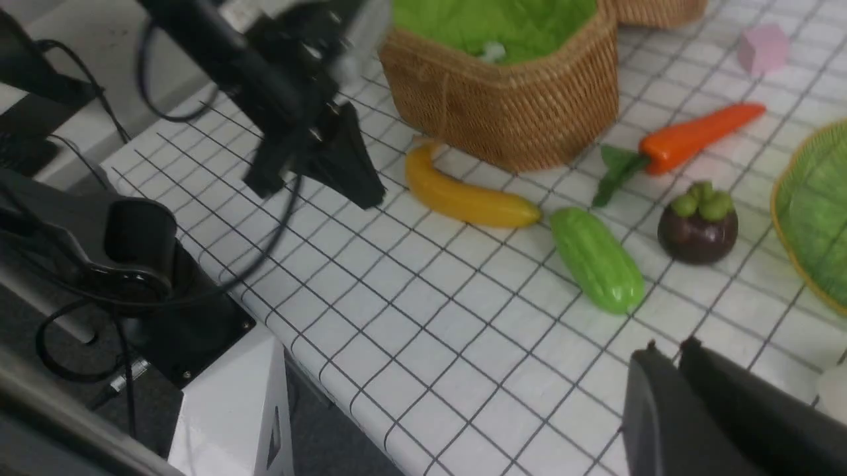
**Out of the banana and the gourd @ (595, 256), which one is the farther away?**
The banana.

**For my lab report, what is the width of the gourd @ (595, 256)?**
About 1.9 inches.

